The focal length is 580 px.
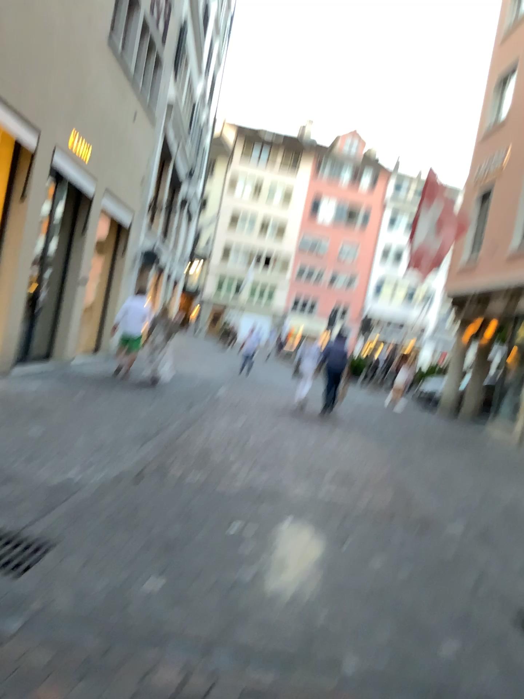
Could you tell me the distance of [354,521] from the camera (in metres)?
3.39

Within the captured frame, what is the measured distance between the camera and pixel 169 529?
312 cm

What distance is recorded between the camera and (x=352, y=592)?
2.66m

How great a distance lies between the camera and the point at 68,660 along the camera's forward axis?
234 centimetres

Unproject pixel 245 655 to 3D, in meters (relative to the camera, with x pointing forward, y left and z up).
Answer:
(2.29, 0.06, -1.24)

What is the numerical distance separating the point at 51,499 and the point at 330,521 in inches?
65.2

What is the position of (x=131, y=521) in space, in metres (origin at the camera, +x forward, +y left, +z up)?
(3.19, 0.72, -0.99)

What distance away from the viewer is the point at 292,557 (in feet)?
9.68

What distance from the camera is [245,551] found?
9.69 ft

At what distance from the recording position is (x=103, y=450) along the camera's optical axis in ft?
13.9

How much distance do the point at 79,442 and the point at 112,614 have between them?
2235 mm

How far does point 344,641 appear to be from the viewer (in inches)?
90.8

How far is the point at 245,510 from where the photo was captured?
344cm

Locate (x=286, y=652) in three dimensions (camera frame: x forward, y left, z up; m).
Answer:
(2.27, -0.10, -1.22)
